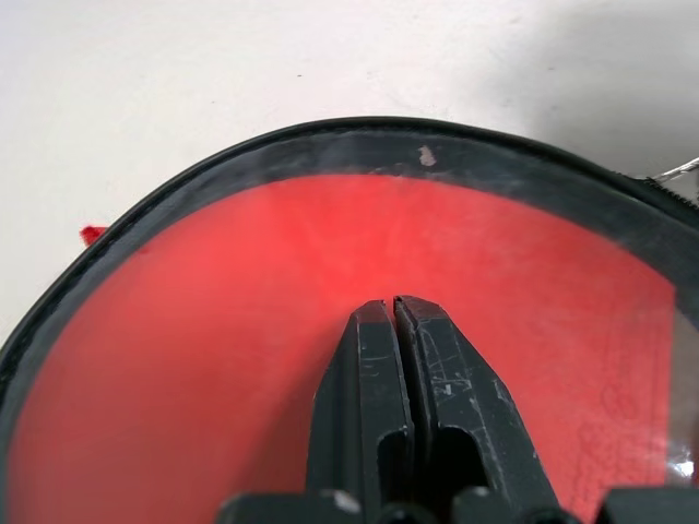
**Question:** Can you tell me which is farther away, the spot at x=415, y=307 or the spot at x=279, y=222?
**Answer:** The spot at x=279, y=222

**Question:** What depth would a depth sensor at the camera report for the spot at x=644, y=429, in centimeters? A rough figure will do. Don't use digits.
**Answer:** Nine centimetres

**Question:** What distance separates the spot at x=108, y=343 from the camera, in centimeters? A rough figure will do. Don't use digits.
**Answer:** Eleven centimetres

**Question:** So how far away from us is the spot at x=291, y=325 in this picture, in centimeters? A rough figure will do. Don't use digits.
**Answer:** Eleven centimetres

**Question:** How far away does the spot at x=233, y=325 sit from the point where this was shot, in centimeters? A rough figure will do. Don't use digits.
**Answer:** Eleven centimetres

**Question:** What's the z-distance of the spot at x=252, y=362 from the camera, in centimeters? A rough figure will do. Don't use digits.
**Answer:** Ten centimetres

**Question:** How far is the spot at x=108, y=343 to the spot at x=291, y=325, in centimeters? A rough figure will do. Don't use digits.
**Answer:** Five centimetres

